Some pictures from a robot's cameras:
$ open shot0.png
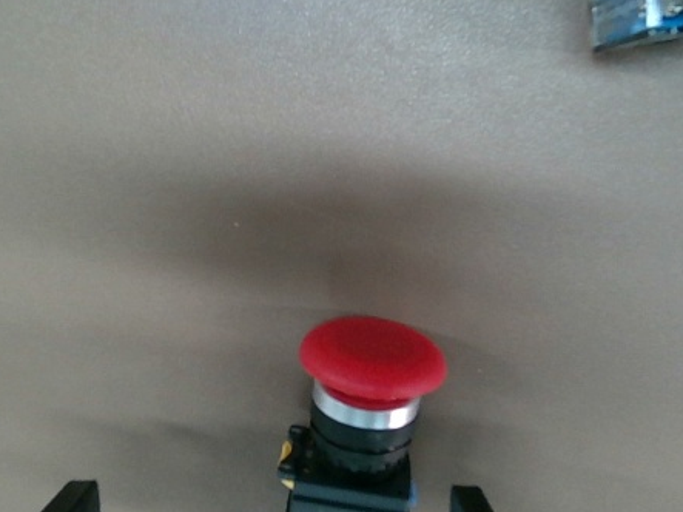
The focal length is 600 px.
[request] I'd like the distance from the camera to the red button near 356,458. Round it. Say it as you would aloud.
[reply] Fifteen centimetres
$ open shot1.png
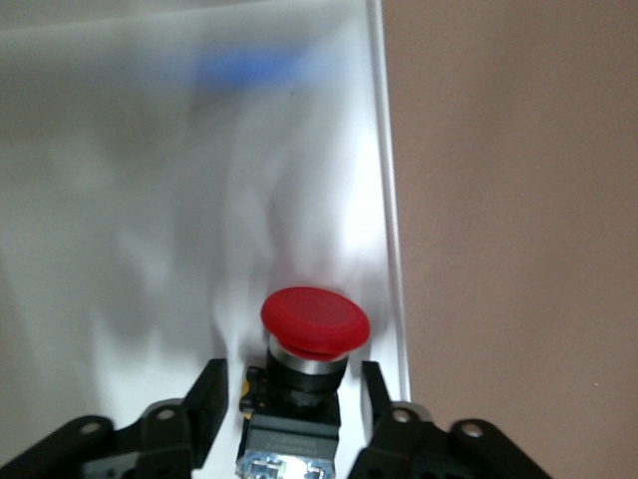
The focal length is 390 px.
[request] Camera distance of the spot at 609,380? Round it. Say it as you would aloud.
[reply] Thirty-four centimetres
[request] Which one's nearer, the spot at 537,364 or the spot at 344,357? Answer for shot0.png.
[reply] The spot at 344,357
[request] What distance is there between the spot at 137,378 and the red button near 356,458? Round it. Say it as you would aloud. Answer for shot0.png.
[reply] Eight centimetres
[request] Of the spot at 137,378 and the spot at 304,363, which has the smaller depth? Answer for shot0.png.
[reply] The spot at 304,363
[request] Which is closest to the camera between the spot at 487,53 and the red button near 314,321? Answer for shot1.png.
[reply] The red button near 314,321
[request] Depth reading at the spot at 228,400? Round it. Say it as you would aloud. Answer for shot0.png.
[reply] Eighteen centimetres
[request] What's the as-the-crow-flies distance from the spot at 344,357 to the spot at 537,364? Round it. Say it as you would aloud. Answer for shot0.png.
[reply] Six centimetres
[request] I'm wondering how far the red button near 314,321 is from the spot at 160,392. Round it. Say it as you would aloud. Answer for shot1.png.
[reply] Eight centimetres
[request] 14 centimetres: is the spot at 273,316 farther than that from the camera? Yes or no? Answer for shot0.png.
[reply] Yes
